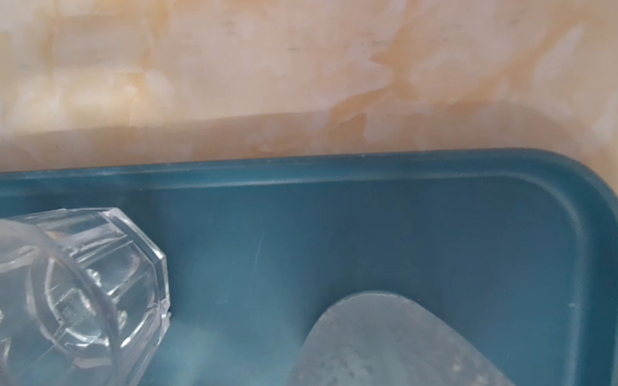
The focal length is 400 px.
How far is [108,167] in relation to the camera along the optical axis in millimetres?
142

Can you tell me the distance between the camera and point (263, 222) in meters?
0.15

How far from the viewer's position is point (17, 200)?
0.15 metres

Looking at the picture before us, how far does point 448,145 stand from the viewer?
143 mm

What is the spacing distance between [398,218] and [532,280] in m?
0.05

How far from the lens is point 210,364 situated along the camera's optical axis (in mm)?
156

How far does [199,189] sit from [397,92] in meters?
0.07

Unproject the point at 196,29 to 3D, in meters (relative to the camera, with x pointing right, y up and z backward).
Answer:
(-0.040, 0.053, -0.138)

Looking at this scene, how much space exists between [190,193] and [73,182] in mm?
46

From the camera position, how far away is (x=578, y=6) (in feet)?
0.45

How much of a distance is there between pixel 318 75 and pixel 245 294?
79 mm

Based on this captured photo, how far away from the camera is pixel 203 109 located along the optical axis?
0.14 m

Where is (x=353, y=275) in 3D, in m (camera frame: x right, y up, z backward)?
(0.015, -0.028, -0.149)

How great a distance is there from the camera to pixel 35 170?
146mm

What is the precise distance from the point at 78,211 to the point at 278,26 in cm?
9.8

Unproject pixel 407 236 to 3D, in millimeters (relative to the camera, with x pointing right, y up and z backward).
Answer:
(33, -14, -146)

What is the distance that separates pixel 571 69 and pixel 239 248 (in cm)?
12.0

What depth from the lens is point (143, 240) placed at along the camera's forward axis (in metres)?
0.15
